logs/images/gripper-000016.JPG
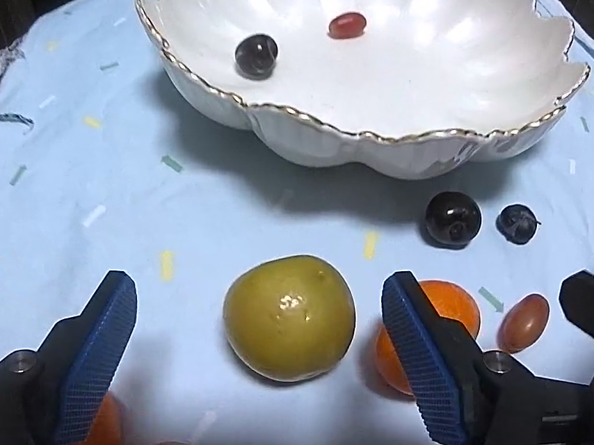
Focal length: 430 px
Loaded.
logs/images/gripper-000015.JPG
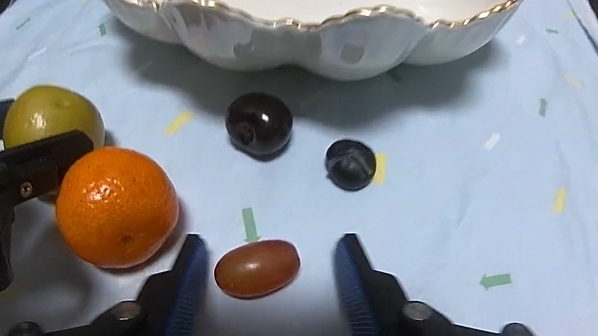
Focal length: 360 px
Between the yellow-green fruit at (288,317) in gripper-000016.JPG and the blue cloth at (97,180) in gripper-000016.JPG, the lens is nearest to the yellow-green fruit.
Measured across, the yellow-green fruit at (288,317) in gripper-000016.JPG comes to 45 millimeters.
